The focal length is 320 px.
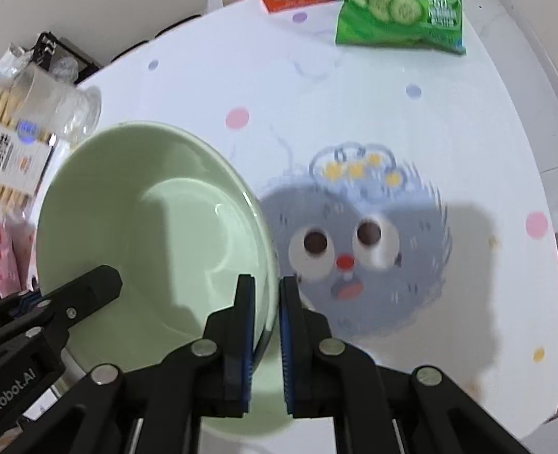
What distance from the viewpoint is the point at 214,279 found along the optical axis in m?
0.158

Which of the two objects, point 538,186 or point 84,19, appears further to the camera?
point 84,19

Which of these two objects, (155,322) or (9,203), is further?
(9,203)

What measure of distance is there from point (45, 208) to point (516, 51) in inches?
54.37

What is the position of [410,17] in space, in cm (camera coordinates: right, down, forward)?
(11.4, -17.3, 21.0)

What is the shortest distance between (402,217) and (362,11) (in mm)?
183

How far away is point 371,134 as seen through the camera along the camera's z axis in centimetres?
26.2

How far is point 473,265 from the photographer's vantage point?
8.96 inches

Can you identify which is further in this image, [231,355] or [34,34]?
[34,34]

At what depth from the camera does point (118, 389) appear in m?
0.060

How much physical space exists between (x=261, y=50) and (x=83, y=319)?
29.9 cm

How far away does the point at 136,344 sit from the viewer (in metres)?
0.147

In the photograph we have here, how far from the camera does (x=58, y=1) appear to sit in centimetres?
61.2

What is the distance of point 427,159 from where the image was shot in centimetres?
24.6

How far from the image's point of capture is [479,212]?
0.229 m

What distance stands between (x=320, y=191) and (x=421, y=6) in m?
0.186

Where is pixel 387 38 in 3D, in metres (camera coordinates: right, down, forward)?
(0.102, -0.170, 0.244)
